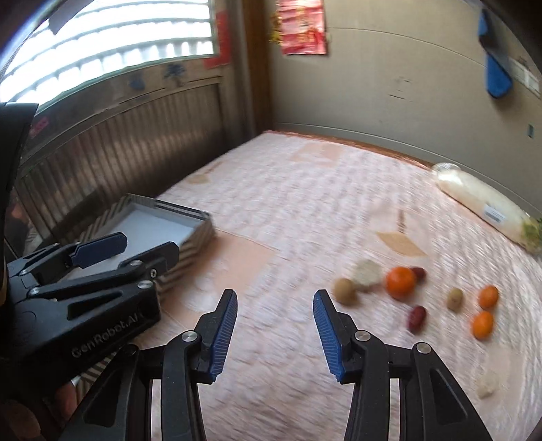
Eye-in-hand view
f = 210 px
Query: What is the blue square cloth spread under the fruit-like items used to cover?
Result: The cloth is light and patterned, not blue.
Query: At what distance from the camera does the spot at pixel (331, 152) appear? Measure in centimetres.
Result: 48.0 centimeters.
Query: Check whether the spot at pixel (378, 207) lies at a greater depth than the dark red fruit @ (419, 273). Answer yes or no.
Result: Yes.
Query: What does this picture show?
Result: A black gripper reaches over a table with a pale patterned cover, where small round fruit-like items are scattered near an open container, with a window and a wall behind.
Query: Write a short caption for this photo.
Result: Gripper above a patterned tabletop
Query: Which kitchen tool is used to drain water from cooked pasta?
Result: A colander
